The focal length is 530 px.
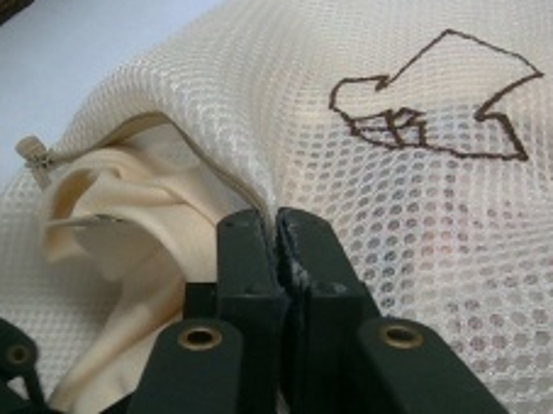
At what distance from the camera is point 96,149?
0.542 feet

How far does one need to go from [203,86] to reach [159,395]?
0.108 meters

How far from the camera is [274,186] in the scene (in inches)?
5.56

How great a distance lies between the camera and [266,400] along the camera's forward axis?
0.077 meters

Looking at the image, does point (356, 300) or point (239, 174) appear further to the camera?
point (239, 174)

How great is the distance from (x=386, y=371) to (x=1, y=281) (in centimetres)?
15.1

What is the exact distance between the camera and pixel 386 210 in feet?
0.454

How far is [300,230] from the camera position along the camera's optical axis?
0.100 metres

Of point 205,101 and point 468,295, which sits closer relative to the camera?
point 468,295

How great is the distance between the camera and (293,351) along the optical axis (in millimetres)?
83

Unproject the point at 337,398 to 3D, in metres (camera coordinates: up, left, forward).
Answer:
(-0.029, -0.009, 0.079)

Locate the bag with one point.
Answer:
(505,249)

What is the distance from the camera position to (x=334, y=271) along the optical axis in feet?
0.280

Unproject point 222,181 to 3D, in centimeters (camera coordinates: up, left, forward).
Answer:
(0.7, 1.4, 14.0)

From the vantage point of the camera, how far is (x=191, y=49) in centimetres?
17.0

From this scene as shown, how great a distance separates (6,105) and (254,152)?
0.684ft

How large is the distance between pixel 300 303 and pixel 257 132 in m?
0.081

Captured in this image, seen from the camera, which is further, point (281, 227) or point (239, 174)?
point (239, 174)
